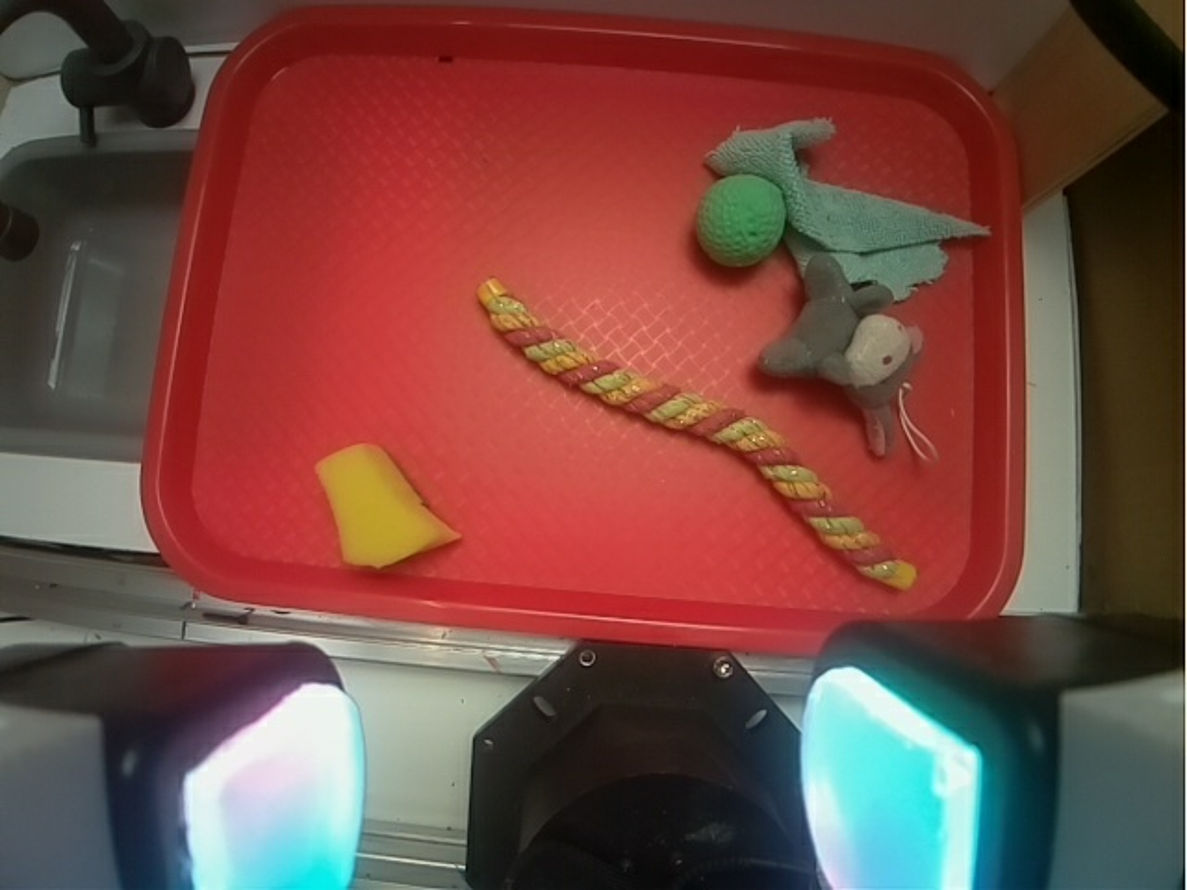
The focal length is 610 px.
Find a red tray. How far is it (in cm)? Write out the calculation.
Location: (394, 156)
Edges: (171, 293), (1021, 361)
Apparent size = sqrt((1021 - 171)^2 + (361 - 293)^2) = 853 px
True size ≈ 41.3 cm
Distance = focal length * true size / apparent size = 610 * 41.3 / 853 = 29.5 cm
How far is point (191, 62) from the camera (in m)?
0.332
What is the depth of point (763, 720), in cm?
24.9
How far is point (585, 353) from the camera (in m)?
0.281
